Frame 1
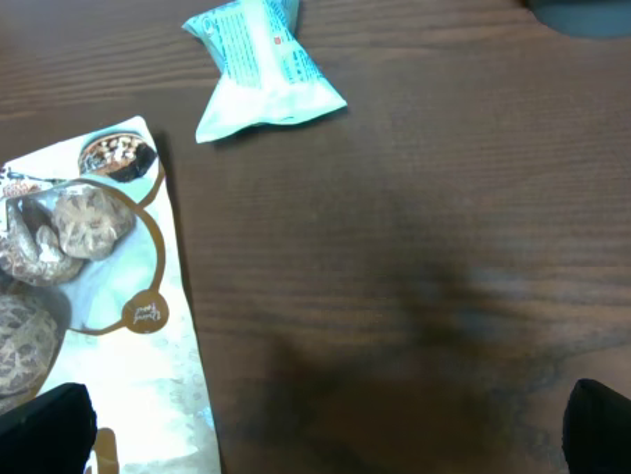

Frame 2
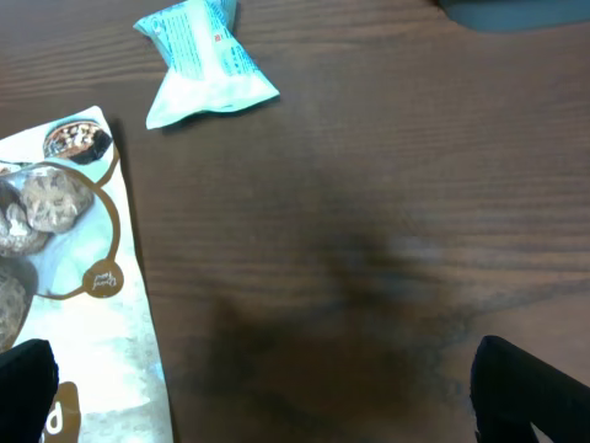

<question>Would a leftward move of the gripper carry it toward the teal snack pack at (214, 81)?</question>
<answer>yes</answer>
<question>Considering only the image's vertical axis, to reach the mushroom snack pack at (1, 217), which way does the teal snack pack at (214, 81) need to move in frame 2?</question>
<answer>down</answer>
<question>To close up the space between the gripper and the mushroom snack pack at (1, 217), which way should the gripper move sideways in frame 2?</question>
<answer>left</answer>
